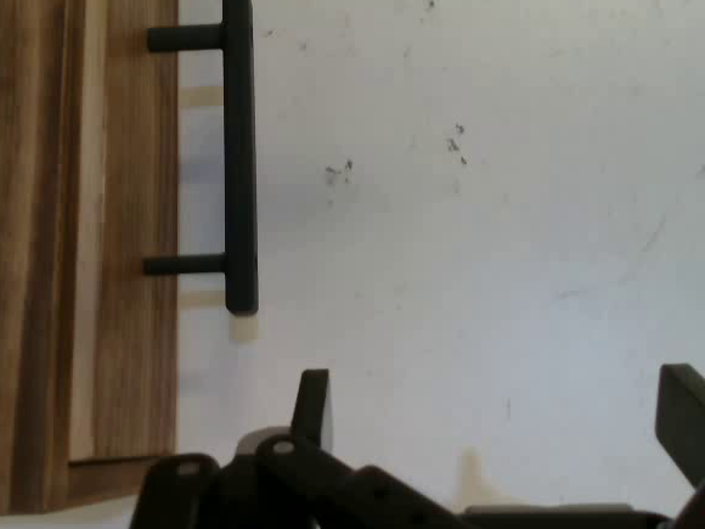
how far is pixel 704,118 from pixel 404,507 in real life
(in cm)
About 39.4 cm

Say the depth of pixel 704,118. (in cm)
About 42.6 cm

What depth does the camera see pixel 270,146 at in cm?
About 45.4 cm

